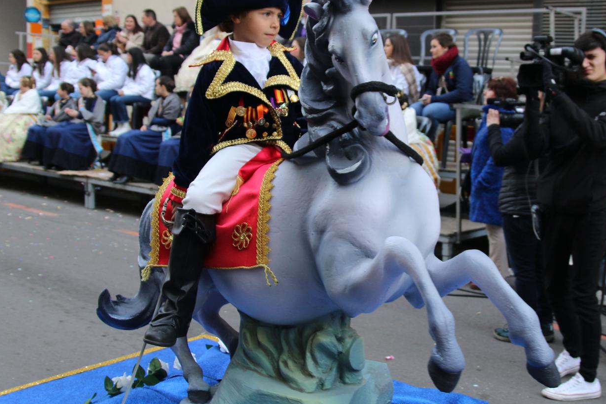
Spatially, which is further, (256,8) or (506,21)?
(506,21)

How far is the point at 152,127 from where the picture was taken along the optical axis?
34.3ft

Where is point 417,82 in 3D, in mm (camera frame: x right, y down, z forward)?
(1364, -1424, 8442)

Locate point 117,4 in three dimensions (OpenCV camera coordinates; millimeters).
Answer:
(-4447, -4759, 17827)

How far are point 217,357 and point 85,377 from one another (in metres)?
0.67

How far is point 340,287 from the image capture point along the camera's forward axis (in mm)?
2467

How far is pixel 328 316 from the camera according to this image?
114 inches

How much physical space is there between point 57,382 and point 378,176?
223cm

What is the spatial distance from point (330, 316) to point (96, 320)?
10.6ft

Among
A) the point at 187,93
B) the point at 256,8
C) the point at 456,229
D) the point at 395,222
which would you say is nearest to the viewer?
the point at 395,222

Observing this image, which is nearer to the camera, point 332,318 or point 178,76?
point 332,318

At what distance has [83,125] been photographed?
1154cm

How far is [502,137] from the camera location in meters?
5.58

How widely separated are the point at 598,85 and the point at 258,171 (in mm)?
2284

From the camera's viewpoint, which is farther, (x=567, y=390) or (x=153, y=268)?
(x=567, y=390)

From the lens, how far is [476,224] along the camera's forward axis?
7.21 metres

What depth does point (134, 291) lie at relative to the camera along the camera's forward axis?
6332 millimetres

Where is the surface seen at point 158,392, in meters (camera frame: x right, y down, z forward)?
(-0.67, 0.90, 3.50)

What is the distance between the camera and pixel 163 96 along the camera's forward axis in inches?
423

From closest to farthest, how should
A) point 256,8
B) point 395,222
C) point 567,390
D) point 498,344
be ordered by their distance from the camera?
point 395,222, point 256,8, point 567,390, point 498,344

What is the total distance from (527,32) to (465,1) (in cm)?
131

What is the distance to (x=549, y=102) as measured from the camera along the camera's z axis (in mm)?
3978

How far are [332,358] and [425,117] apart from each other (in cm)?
570
